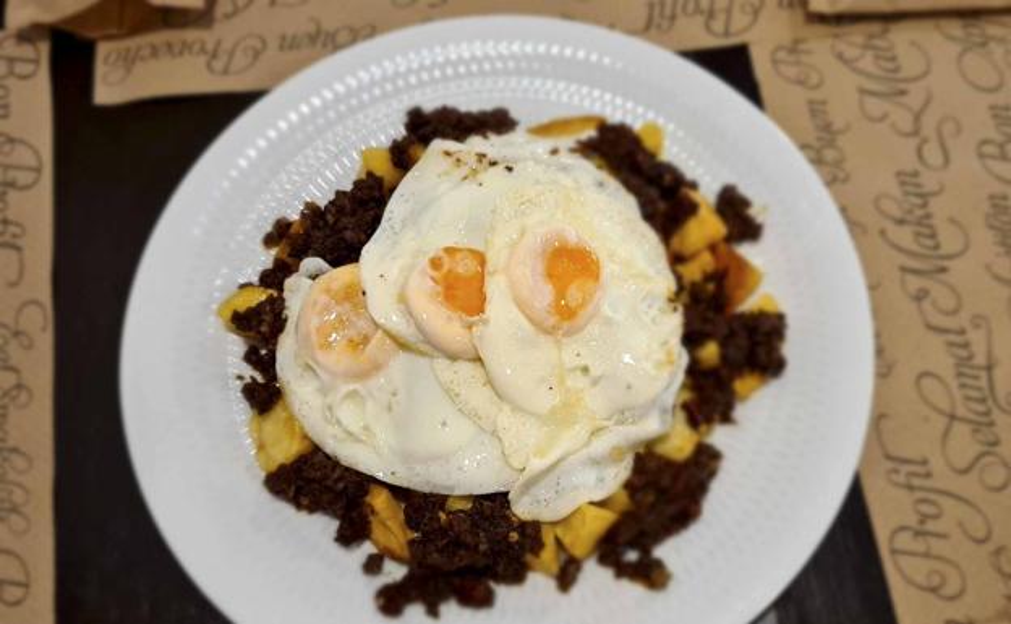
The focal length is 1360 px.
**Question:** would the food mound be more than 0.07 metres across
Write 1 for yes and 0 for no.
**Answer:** 1

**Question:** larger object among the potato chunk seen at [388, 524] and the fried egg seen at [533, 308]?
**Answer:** my pick is the fried egg

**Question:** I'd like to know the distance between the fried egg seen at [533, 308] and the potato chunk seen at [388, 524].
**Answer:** Estimated: 0.117 metres.

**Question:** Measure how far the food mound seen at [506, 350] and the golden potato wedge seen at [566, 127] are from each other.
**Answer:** About 0.203 metres.

